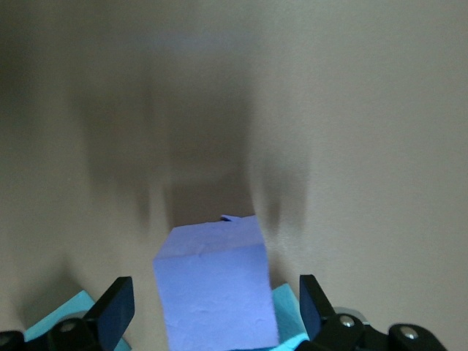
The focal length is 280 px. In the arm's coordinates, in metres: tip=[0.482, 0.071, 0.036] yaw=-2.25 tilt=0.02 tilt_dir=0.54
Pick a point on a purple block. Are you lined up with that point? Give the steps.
Purple block: at (210, 266)
Where the gripper would land: (217, 279)
Gap right in the picture ≈ -0.003 m
Gap up in the picture ≈ 0.013 m
Picture right, in the arm's axes = (cos(yaw), sin(yaw)) = (cos(-2.25), sin(-2.25)) = (-0.628, -0.778)
Picture up, in the arm's axes = (-sin(yaw), cos(yaw)) = (0.778, -0.628)
Move = gap right * picture right + gap up * picture up = -0.003 * (-0.628, -0.778) + 0.013 * (0.778, -0.628) = (0.012, -0.006) m
Goal = tip + move = (0.482, 0.071) + (0.012, -0.006) = (0.494, 0.065) m
Length of the move = sqrt(0.012^2 + (-0.006)^2) = 0.013 m
Lined up (within 0.02 m)? 0.013 < 0.02, so yes
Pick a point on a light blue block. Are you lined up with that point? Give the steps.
Light blue block: at (82, 301)
Where the gripper would land: (217, 279)
Gap right in the picture ≈ -0.100 m
Gap up in the picture ≈ -0.032 m
Picture right, in the arm's axes = (cos(yaw), sin(yaw)) = (cos(-2.25), sin(-2.25)) = (-0.628, -0.778)
Picture up, in the arm's axes = (-sin(yaw), cos(yaw)) = (0.778, -0.628)
Move = gap right * picture right + gap up * picture up = -0.100 * (-0.628, -0.778) + (-0.032) * (0.778, -0.628) = (0.038, 0.098) m
Goal = tip + move = (0.482, 0.071) + (0.038, 0.098) = (0.520, 0.169) m
Length of the move = sqrt(0.038^2 + 0.098^2) = 0.105 m
Lined up (within 0.02 m)? 0.105 >= 0.02, so no
